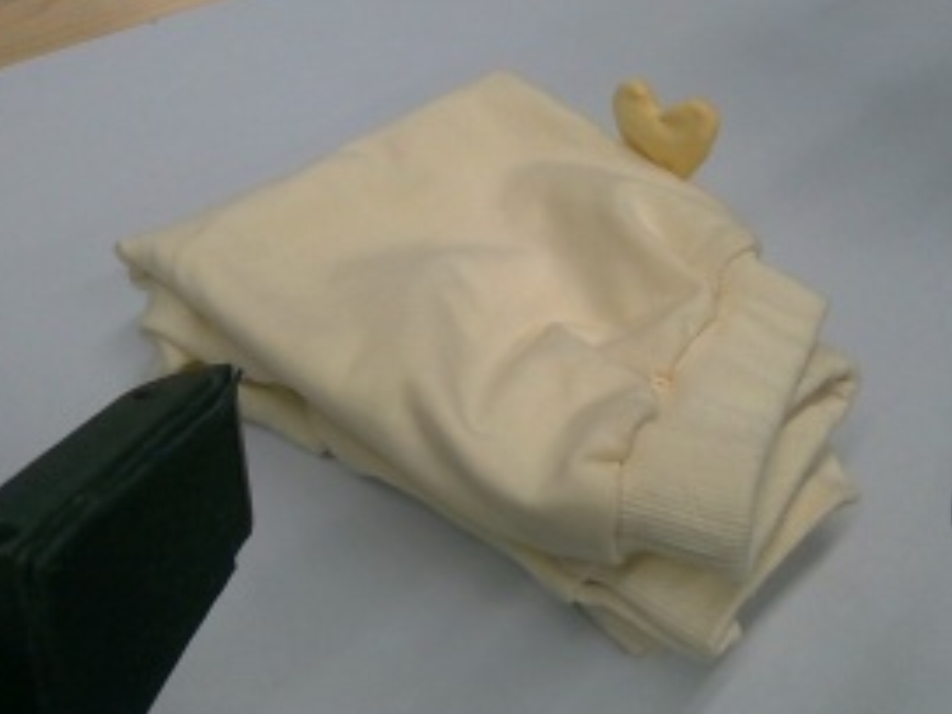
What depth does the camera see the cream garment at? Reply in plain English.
Around 217 mm.
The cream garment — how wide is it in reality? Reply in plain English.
Looks like 193 mm.
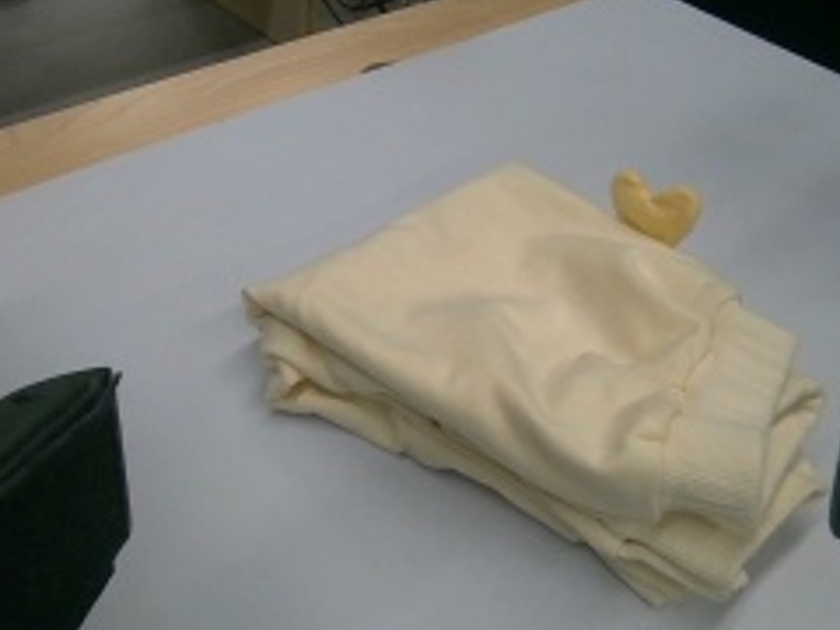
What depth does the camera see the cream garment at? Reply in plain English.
Around 283 mm.
